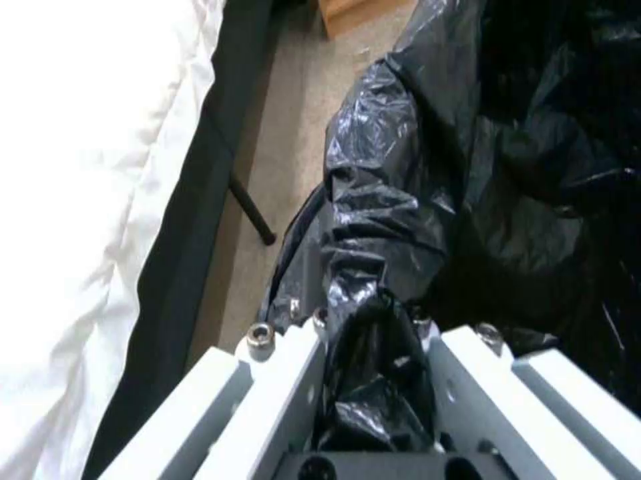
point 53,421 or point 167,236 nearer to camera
Point 53,421
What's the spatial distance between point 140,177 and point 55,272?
12.0 cm
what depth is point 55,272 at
23.6 cm
